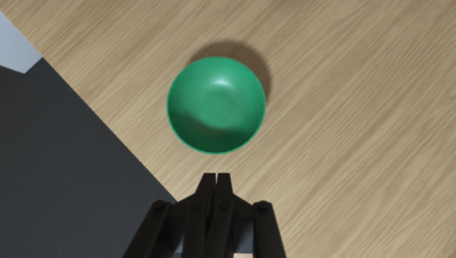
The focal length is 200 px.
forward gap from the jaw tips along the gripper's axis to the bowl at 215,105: 27.4 cm
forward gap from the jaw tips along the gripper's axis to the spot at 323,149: 24.3 cm
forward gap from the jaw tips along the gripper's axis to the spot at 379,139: 25.1 cm
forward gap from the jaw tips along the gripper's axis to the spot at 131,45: 33.1 cm
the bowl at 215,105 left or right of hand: left
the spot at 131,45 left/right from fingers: left 19.3 cm
